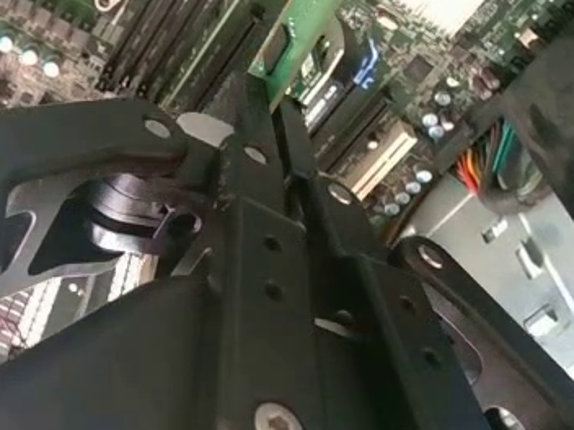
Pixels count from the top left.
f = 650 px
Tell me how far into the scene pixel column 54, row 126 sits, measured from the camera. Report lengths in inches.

Somewhere near 3.9 in.

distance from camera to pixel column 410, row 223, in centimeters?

38.7 cm, roughly.

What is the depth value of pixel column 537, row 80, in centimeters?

About 30.1 cm from the camera.

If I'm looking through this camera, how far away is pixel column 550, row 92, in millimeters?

Looks like 291 mm.

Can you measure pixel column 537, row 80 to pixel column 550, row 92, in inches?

I get 0.5 in.

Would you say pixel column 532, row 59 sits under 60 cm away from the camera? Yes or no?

yes

